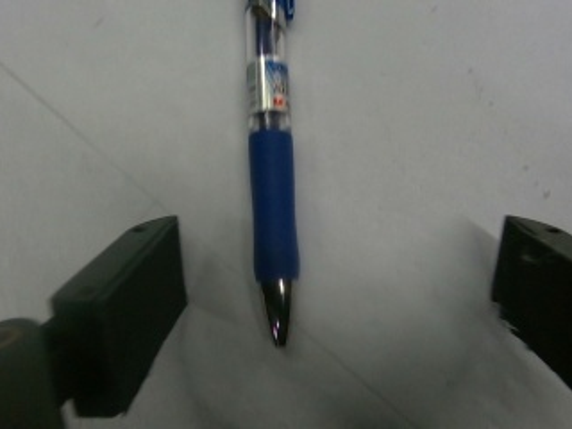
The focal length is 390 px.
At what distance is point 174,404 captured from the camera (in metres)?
0.10

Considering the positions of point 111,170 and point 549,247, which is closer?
point 549,247

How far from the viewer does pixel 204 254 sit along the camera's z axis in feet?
0.35

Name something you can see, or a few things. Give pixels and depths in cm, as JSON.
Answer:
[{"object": "blue pen", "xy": [272, 185], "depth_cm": 10.0}, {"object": "white table sheet", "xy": [481, 108], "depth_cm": 10.8}]

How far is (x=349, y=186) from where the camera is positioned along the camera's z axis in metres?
0.11

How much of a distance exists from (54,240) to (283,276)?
0.216 feet

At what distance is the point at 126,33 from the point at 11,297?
3.26 inches

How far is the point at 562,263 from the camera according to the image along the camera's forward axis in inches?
2.61

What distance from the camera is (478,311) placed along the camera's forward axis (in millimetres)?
100

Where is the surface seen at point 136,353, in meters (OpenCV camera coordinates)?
(-0.026, 0.025, 0.070)

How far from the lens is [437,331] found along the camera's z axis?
101mm

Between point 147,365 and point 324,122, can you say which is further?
point 324,122

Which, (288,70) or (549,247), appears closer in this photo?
(549,247)

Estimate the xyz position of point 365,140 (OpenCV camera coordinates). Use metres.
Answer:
(0.023, -0.021, 0.109)

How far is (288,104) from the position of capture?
10.7 centimetres

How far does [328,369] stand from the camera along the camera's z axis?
10.1cm

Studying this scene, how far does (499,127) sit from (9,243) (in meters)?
0.14

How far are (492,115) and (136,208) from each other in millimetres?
104
